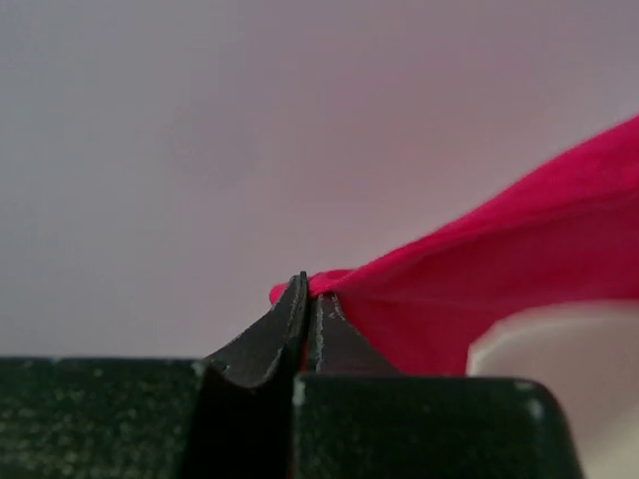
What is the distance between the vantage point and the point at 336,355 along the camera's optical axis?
0.272 feet

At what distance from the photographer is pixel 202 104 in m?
0.356

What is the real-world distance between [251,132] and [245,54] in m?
0.070

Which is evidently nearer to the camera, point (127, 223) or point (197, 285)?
point (127, 223)

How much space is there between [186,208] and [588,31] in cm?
47.8

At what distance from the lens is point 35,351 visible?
460 millimetres

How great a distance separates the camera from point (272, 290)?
52.9 cm

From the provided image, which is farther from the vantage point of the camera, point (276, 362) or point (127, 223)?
point (127, 223)

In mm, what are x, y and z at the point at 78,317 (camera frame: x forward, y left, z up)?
(453, 247, -80)

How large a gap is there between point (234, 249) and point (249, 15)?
0.782 ft

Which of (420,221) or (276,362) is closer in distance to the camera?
(276,362)

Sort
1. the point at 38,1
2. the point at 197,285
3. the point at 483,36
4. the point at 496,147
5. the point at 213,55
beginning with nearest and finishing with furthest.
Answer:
1. the point at 38,1
2. the point at 213,55
3. the point at 483,36
4. the point at 197,285
5. the point at 496,147

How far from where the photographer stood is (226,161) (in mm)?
401

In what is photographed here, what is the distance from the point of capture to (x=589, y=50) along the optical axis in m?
0.494

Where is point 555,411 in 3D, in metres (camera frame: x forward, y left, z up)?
(0.032, -0.018, -0.013)

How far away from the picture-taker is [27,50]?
0.286 m

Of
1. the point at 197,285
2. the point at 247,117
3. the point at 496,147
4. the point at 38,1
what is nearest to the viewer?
the point at 38,1

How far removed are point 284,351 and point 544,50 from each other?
51.3cm

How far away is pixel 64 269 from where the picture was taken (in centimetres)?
40.8

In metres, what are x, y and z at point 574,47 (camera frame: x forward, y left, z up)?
(0.482, -0.291, 0.219)

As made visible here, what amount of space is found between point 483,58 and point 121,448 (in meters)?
0.491

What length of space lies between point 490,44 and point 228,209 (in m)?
0.313

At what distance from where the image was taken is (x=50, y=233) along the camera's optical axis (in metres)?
0.378
